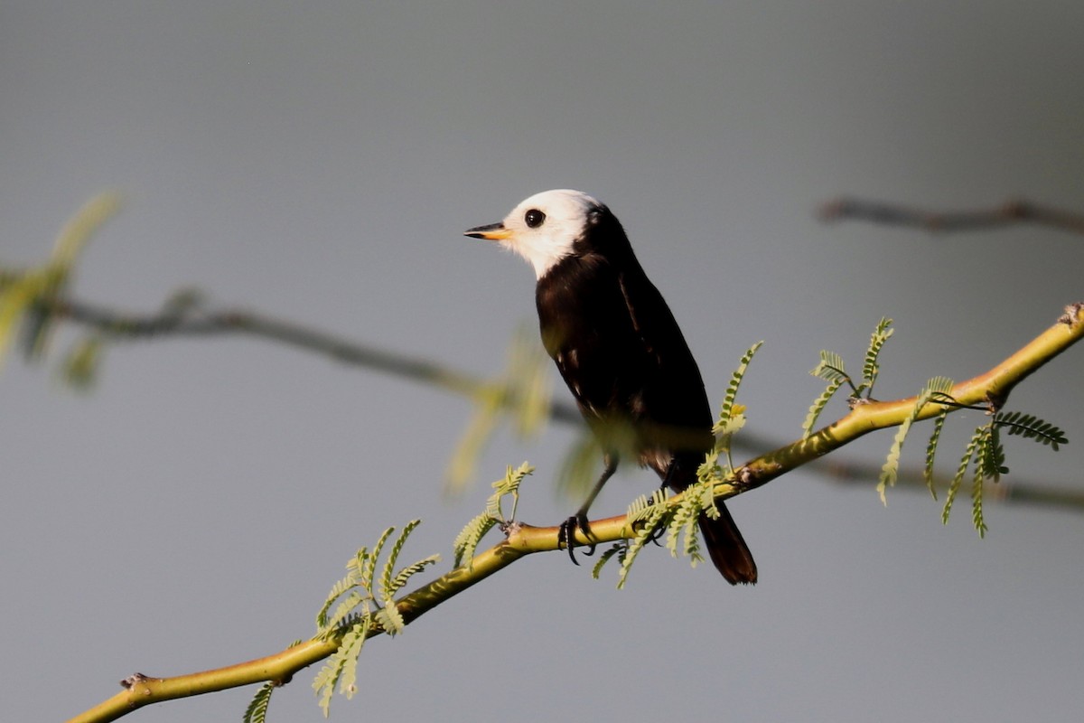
Sanity check: how long is the bird at (617, 354) really?
=> 4.5 in.
